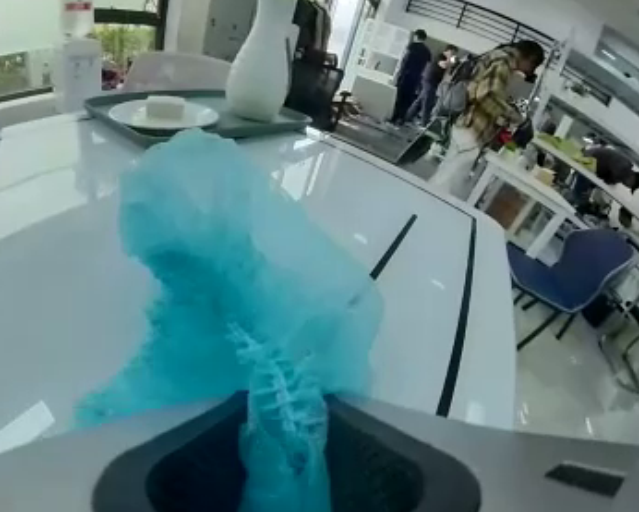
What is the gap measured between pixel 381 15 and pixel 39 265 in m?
8.26

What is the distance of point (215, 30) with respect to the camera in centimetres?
209.8

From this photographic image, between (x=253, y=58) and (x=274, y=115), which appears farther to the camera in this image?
(x=274, y=115)

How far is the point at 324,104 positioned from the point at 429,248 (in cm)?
261.6

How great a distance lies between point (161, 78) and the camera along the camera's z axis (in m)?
0.69

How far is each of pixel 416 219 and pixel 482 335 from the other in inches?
6.31

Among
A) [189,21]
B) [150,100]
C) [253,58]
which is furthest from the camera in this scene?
[189,21]

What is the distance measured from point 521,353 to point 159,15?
4.24 meters

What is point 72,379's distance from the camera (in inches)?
3.50

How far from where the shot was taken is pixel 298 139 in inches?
16.87

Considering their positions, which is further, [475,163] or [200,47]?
[200,47]

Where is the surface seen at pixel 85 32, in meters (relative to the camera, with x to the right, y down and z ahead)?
(-1.617, -1.647, 1.255)

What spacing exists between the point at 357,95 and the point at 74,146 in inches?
200.41

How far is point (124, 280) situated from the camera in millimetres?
138

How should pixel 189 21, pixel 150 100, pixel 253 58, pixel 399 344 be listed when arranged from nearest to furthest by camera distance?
pixel 399 344 < pixel 150 100 < pixel 253 58 < pixel 189 21

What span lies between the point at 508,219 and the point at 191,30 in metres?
3.45

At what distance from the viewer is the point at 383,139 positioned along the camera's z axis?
334.7 centimetres

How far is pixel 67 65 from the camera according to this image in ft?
4.11

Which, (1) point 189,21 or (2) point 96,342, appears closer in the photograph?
(2) point 96,342

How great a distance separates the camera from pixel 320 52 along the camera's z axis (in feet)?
8.20

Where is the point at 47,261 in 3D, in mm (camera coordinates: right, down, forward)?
(-168, 4, 126)

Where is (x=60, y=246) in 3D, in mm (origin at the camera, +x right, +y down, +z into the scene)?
(-169, -6, 137)

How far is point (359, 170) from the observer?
0.39 m
